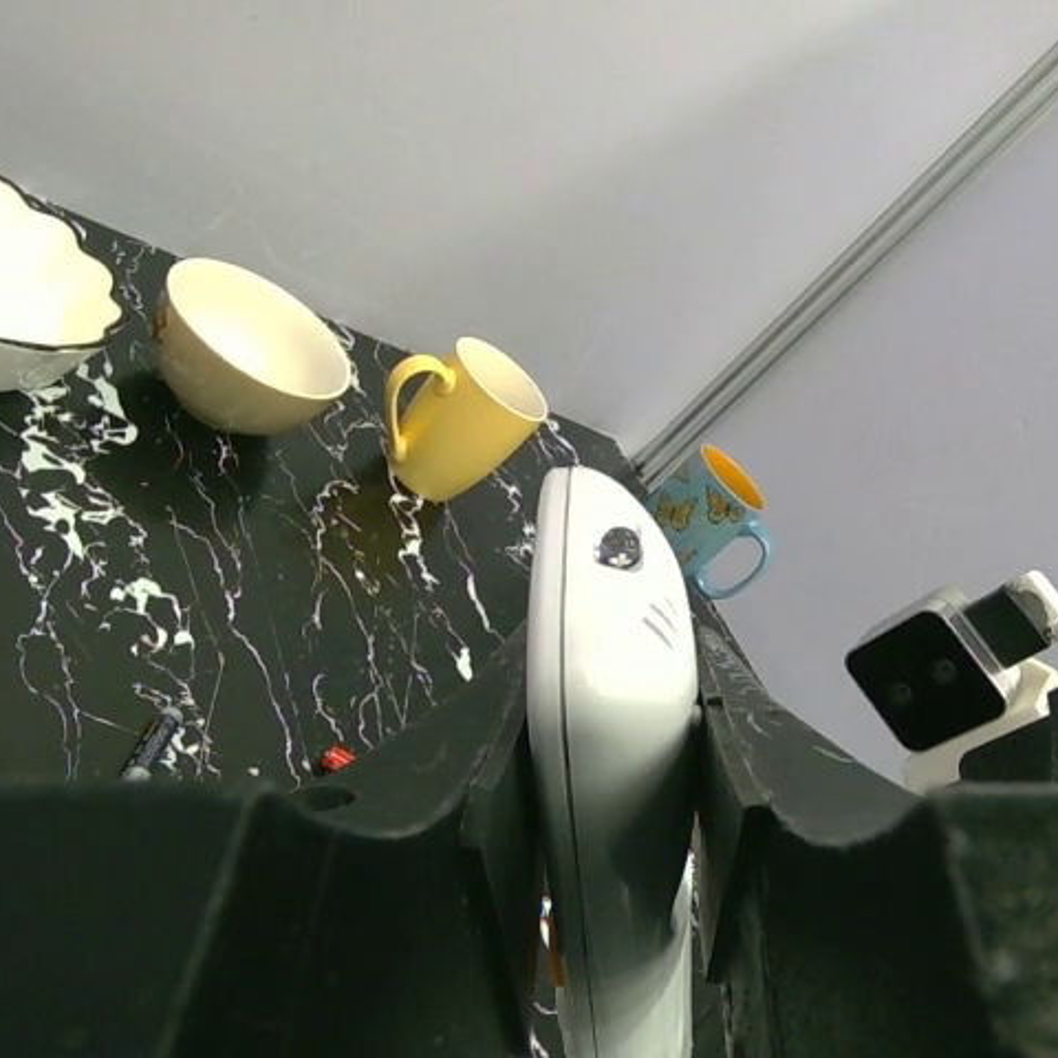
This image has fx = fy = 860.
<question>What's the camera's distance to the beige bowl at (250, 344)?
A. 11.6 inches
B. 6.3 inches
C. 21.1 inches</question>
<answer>C. 21.1 inches</answer>
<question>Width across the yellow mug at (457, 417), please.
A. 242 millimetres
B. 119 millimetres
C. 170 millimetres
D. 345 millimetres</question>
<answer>B. 119 millimetres</answer>
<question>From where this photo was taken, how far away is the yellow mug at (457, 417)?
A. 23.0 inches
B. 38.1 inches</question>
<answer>A. 23.0 inches</answer>
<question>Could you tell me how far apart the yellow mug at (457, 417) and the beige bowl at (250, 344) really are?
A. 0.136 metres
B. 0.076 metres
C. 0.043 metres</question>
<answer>A. 0.136 metres</answer>
